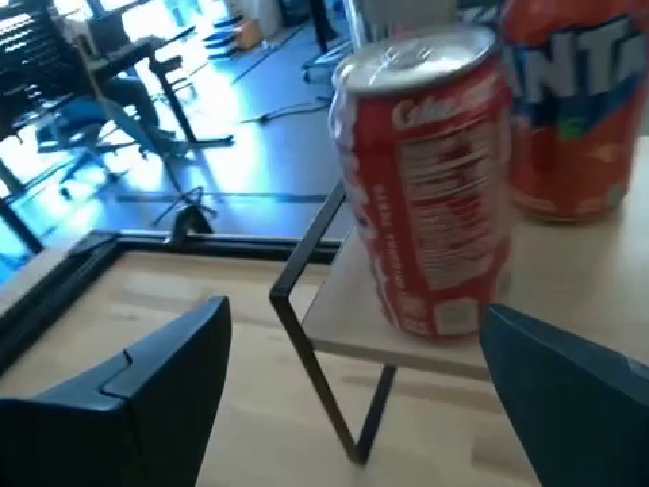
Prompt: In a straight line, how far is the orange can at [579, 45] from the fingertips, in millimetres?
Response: roughly 159 mm

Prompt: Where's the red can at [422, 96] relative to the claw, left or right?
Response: right

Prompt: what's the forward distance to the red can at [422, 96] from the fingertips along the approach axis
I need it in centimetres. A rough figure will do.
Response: roughly 5 cm

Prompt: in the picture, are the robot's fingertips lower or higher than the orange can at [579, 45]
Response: lower

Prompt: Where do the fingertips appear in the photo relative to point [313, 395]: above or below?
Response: above

